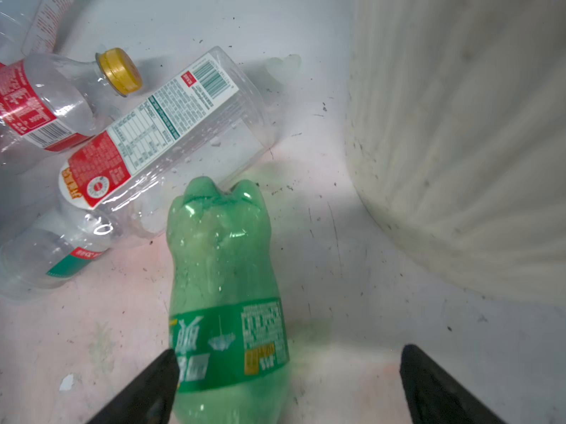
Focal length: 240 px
- Would it be false to say the red-and-white label at pixel (81, 253) is to the left of the green bottle at pixel (227, 328) from the camera's view? Format: JSON
- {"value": "no"}
- If this image were displayed mirrored, would the red-and-white label at pixel (81, 253) show up on the right or left half? Format: JSON
- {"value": "right"}
- If y coordinates were measured upward from the bottom edge of the photo, which of the red-and-white label at pixel (81, 253) or the green bottle at pixel (227, 328) would have the larger y? Format: JSON
- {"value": "the red-and-white label"}
- Suppose someone insists the red-and-white label at pixel (81, 253) is not farther from the camera than the green bottle at pixel (227, 328). Are they right or wrong? Format: JSON
- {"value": "wrong"}
